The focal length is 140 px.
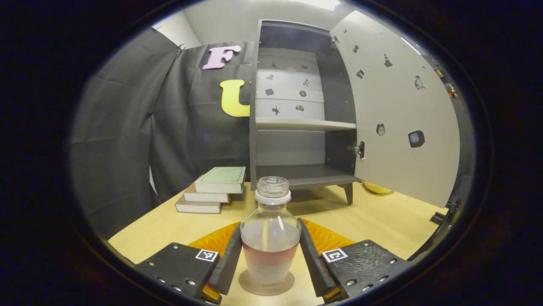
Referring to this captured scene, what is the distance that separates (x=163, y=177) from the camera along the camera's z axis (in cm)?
73.1

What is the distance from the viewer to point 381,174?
0.948ft

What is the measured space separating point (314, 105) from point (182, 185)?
1008mm

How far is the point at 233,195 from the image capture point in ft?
1.94

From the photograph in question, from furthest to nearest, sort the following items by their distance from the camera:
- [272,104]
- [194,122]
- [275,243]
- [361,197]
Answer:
1. [194,122]
2. [272,104]
3. [361,197]
4. [275,243]

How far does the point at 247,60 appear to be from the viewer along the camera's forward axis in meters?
0.81

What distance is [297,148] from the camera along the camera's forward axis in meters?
0.67

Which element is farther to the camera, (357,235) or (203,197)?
(203,197)

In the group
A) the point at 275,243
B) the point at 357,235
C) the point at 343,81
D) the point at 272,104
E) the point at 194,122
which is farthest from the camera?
the point at 194,122

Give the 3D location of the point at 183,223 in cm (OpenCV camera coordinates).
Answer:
(-29.3, 25.7, 32.8)

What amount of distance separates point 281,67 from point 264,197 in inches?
32.09

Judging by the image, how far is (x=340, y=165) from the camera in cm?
53.8

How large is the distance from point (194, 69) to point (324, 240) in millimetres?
1257

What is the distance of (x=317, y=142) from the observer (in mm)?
673

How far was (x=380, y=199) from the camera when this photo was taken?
44.4 centimetres

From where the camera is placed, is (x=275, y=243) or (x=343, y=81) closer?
(x=275, y=243)

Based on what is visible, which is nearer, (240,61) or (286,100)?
(286,100)

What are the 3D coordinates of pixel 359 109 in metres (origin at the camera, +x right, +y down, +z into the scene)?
(0.312, -0.184, 0.371)

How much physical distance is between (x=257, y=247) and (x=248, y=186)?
0.64 m

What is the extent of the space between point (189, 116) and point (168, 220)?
72.5 cm

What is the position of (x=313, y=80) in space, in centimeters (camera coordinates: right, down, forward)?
(25.0, -49.3, 65.0)

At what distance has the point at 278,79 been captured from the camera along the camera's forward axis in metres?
0.64

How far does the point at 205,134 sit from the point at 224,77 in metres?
0.50
